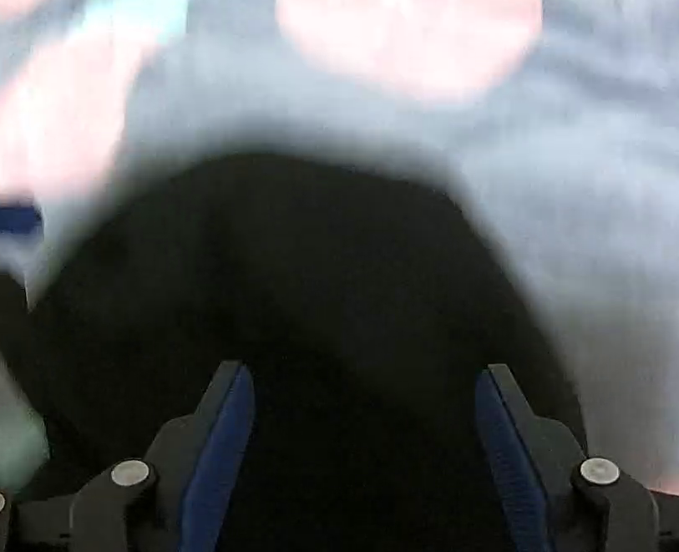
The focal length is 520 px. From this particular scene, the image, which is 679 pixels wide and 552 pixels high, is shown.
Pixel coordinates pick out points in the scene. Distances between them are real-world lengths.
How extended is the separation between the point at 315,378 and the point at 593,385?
0.442 ft

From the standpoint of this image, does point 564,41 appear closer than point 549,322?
No

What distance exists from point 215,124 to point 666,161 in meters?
0.299

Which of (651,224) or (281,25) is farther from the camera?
(281,25)

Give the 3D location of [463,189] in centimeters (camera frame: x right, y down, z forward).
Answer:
(7.0, -4.9, 28.5)

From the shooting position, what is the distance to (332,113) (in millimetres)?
326

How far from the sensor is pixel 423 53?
1.081ft

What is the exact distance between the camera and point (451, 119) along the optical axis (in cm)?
30.5

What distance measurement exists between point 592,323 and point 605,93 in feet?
0.511

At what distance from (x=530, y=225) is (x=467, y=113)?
0.087 metres

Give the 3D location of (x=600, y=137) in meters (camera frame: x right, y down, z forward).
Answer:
(0.158, -0.083, 0.276)

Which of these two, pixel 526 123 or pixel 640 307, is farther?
pixel 526 123

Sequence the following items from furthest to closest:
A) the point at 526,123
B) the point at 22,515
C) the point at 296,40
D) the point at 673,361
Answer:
the point at 296,40, the point at 526,123, the point at 673,361, the point at 22,515

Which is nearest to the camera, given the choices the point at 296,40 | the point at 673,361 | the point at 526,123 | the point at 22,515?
the point at 22,515

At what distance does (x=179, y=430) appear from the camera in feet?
0.298

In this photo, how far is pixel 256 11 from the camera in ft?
1.261

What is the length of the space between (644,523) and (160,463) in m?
0.079

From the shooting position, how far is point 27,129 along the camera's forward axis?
40.0 centimetres

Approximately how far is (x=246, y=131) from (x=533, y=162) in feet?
0.612

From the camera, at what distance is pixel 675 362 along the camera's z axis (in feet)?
0.709

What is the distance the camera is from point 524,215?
0.270 metres

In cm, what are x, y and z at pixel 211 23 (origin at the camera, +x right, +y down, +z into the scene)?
(-11.2, -21.3, 39.3)

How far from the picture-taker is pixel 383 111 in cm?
31.9
